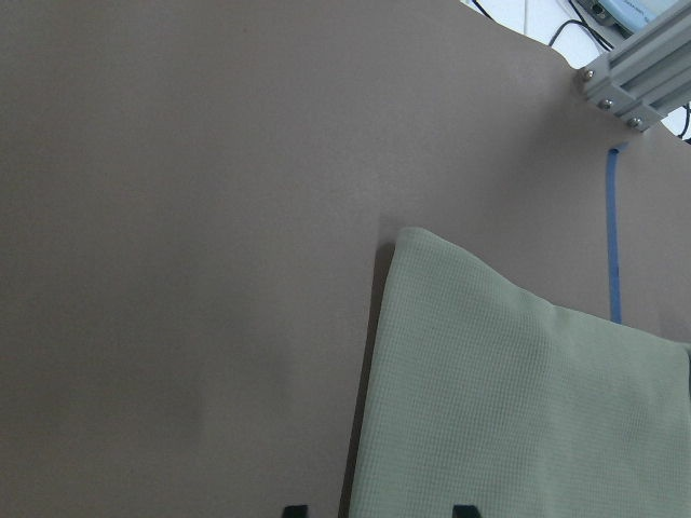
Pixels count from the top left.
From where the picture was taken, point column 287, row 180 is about 10.0 inches away.
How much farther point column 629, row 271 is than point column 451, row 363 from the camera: 3.6 inches.
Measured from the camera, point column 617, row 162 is 15.2 inches away.
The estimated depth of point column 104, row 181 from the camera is 8.5 inches.
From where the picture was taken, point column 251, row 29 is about 10.8 inches away.
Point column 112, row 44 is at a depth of 9.3 inches.
